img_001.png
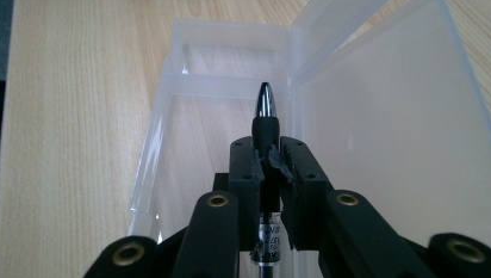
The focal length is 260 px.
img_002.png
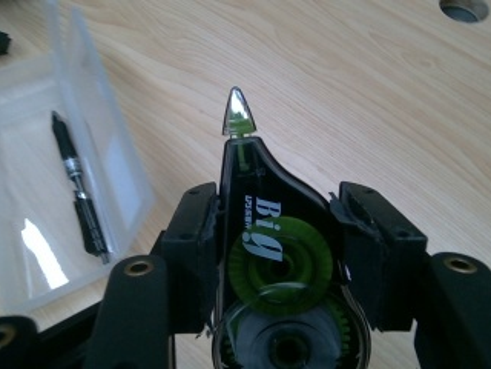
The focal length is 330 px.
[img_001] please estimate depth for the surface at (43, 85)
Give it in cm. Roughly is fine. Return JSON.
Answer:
{"estimate_cm": 16}
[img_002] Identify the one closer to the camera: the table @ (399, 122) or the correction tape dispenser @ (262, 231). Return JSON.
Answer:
{"estimate": "correction tape dispenser"}
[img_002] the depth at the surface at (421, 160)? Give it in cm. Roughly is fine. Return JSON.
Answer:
{"estimate_cm": 26}
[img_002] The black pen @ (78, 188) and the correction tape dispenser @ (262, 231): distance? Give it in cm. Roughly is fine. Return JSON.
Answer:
{"estimate_cm": 21}
